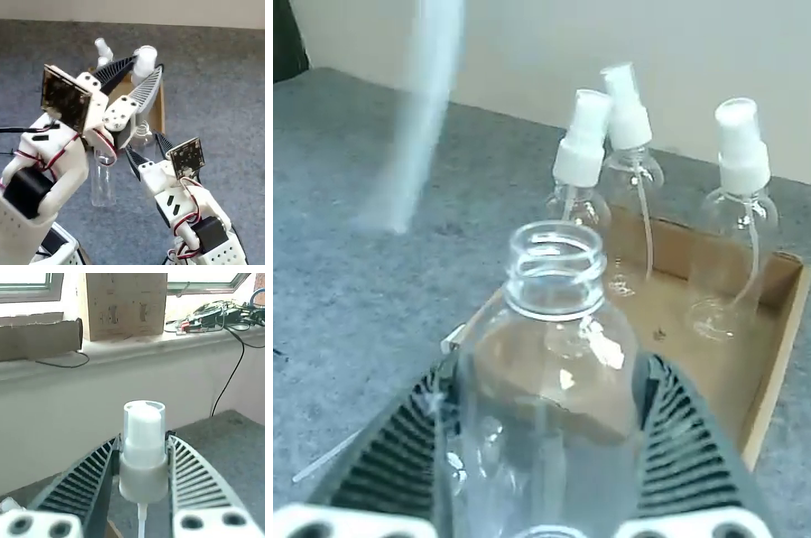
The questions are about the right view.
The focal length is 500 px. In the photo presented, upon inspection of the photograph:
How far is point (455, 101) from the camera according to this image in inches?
23.78

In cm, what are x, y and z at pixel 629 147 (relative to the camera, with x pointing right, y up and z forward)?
(4.7, 6.5, 26.9)

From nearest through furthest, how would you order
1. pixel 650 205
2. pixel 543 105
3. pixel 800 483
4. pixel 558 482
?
1. pixel 558 482
2. pixel 800 483
3. pixel 650 205
4. pixel 543 105

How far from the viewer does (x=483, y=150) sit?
0.509 metres

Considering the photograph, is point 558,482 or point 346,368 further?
point 346,368

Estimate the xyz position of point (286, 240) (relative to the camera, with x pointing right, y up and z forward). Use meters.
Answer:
(-0.200, 0.022, 0.410)

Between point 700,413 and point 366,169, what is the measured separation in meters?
0.459

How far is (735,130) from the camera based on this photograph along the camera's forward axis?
8.55 inches

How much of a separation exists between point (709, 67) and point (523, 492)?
1.354 ft

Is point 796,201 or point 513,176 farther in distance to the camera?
point 513,176

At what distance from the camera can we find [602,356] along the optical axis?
9.8 cm

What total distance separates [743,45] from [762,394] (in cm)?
29.7

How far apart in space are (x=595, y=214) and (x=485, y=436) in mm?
168

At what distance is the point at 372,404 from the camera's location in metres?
0.286

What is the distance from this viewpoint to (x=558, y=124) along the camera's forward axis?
541 millimetres

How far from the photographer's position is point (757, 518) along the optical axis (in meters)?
0.070

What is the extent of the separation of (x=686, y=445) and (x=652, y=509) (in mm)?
14

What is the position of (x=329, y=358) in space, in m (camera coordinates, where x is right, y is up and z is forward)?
(-0.128, -0.055, 0.313)

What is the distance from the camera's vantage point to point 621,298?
0.336 m

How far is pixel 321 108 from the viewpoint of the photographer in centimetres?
60.3

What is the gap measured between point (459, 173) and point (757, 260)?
30.0 centimetres

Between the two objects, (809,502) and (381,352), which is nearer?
(809,502)

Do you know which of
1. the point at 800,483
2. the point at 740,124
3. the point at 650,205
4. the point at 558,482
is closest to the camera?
the point at 558,482
